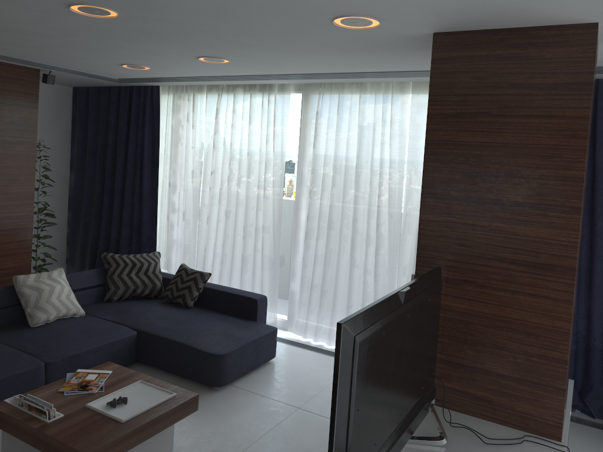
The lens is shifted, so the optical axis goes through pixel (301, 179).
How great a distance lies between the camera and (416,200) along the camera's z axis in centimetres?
467

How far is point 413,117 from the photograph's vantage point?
4.65 m

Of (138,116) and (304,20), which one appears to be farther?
(138,116)

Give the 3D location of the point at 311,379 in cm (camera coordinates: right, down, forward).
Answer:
(9, 165, 429)

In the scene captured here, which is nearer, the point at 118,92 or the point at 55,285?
the point at 55,285

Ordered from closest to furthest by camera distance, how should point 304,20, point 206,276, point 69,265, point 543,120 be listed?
point 543,120 < point 304,20 < point 206,276 < point 69,265

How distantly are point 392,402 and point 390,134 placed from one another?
9.70ft

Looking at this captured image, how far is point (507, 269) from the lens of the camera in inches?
105

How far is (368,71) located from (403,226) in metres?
1.43

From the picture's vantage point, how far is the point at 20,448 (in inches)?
112

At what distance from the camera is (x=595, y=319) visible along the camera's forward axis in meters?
3.89

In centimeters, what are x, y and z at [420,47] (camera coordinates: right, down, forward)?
(74, -82, 324)

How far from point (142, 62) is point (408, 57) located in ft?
7.57

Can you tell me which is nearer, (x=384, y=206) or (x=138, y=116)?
(x=384, y=206)

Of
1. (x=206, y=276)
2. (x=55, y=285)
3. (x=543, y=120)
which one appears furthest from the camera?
(x=206, y=276)

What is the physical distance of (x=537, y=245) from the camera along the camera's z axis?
2.61 m

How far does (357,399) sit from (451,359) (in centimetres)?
125

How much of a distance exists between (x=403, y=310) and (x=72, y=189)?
5898 mm

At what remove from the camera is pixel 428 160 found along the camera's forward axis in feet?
9.44

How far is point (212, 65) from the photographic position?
4406mm

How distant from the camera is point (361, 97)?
4.86 meters

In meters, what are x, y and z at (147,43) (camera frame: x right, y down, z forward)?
(-1.09, -0.96, 3.67)

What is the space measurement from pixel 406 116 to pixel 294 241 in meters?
1.66
